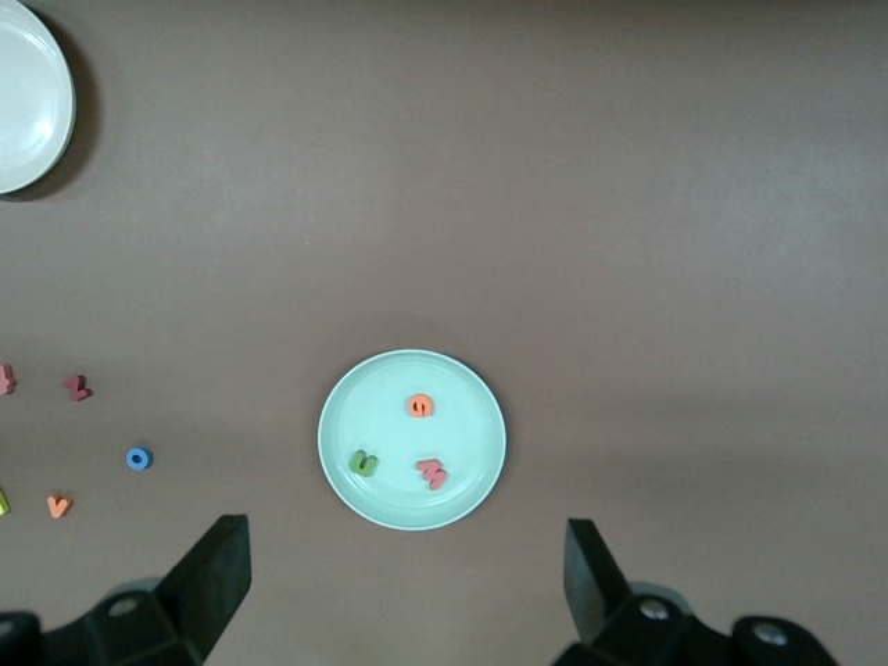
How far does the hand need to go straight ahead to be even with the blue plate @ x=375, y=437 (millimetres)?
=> Roughly 414 mm ahead of the tips.
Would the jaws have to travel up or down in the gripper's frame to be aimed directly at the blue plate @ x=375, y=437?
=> It's down.
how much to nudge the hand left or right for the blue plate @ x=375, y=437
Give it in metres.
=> It comes to 0.064 m to the left.
